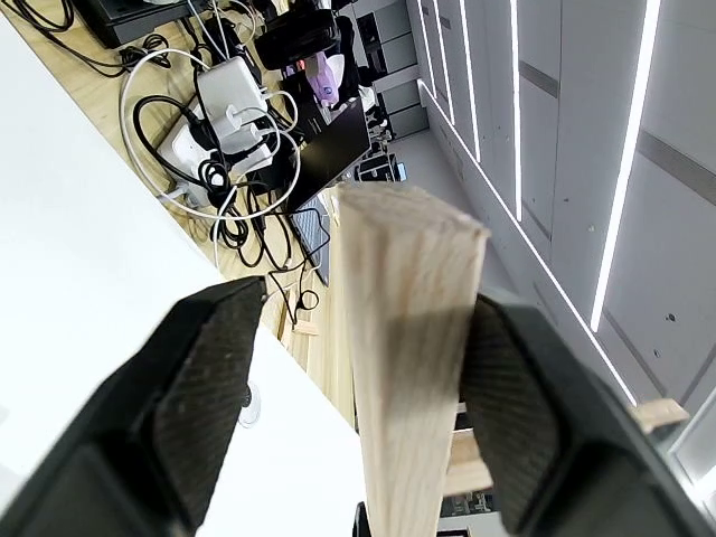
Is pixel (324, 375) farther from the camera than pixel (255, 102)? Yep.
For this photo, is pixel (237, 148) or pixel (26, 444) closer to the camera? Pixel (26, 444).
In this picture, how far from the camera is pixel (291, 483) (millimetres)? Approximately 481 millimetres.
which of pixel (209, 317) and pixel (31, 160) does the camera see from farther away Pixel (31, 160).
